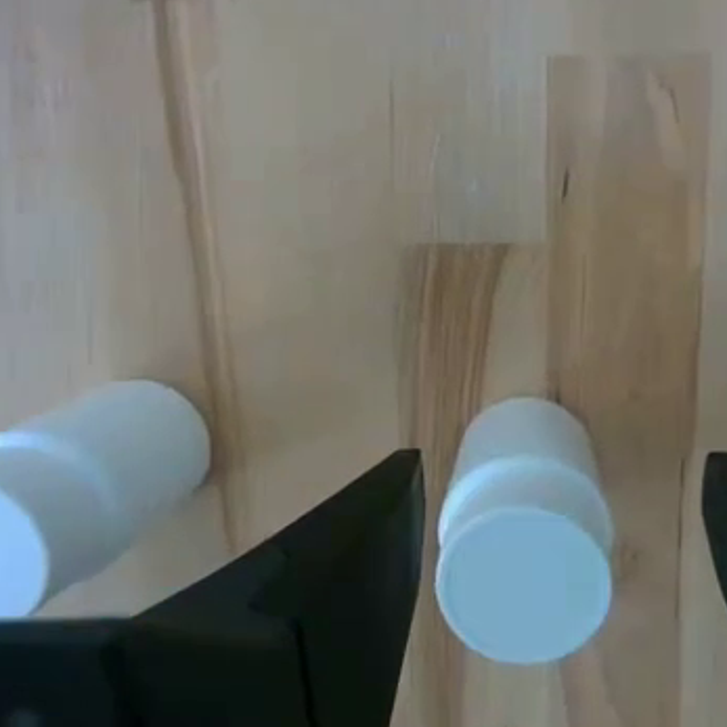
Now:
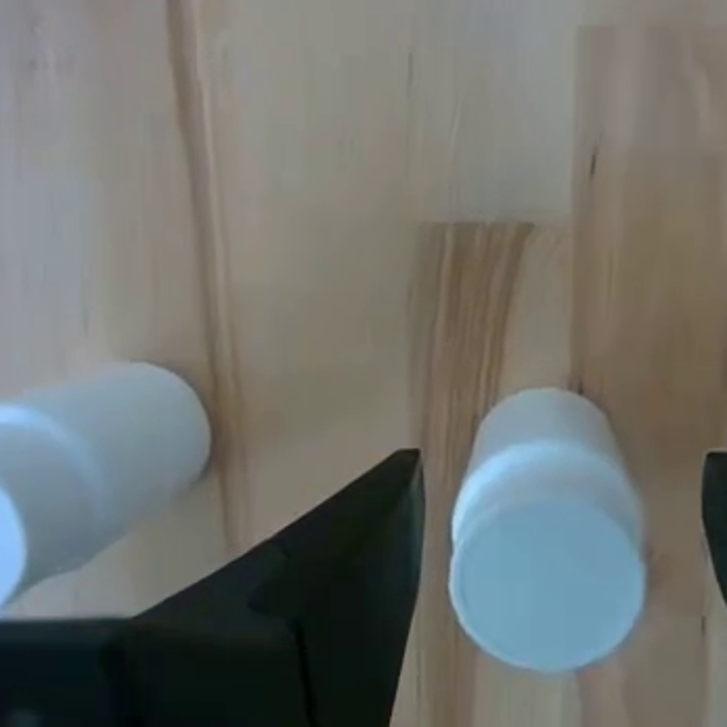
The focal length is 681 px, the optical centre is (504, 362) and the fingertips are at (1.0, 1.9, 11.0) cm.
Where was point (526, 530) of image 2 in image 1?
[506, 537]
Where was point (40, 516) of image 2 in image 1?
[60, 534]
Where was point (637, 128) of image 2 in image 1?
[607, 154]
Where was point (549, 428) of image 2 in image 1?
[529, 436]
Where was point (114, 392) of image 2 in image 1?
[118, 410]
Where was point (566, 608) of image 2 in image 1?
[542, 608]
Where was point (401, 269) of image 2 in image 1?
[386, 289]
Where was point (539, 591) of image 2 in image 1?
[517, 594]
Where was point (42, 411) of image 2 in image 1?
[57, 435]
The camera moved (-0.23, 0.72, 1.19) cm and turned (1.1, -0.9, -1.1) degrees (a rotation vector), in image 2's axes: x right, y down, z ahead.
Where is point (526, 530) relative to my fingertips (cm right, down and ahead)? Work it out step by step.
Same point in image 1: (506, 537)
Lens distortion: small
Corrected for the turn = (506, 537) rotated by (-1.1, 0.9, 1.1) degrees = (513, 551)
Shift in y = 551 − 530 = 21 px
Pixels from centre = 551 − 362 = 189 px
Depth = (focal length × move down − pixels from centre × move ahead) ÷ shift = (681 × 0.72 − 189 × 1.19) ÷ 21 = (490.32 − 224.91) ÷ 21 = 265.41 ÷ 21 = 12.6 cm
Right of the camera = (x − centre x) × depth ÷ focal length = (526 − 504) × 12.6 ÷ 681 = 0.4 cm
Down from the camera = (y − centre y) × depth ÷ focal length = (530 − 362) × 12.6 ÷ 681 = 3.1 cm
From the fingertips = (right, down, depth) − fingertips = (0.4, 3.1, 12.6) − (1.0, 1.9, 11.0) = (-0.6, 1.2, 1.6) cm
If I closed now, would that point be between the fingertips? maybe
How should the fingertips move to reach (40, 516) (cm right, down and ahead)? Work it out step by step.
Same point in image 1: (60, 534)
Lens distortion: small
Corrected for the turn = (60, 534) rotated by (-1.1, 0.9, 1.1) degrees = (70, 538)
Shift in x = 70 − 40 = 30 px
Pixels from centre = 70 − 504 = -434 px
Depth = (focal length × move right − pixels from centre × move ahead) ÷ shift = (681 × (-0.23) − (-434) × 1.19) ÷ 30 = (-156.63 − (-516.46)) ÷ 30 = 359.83 ÷ 30 = 12.0 cm
Right of the camera ≈ -8.3 cm
Down from the camera ≈ 2.8 cm
From the fingertips = (right, down, depth) − fingertips = (-8.3, 2.8, 12.0) − (1.0, 1.9, 11.0) = (-9.3, 0.9, 1.0) cm
If I closed now, would that point be between the fingertips? no
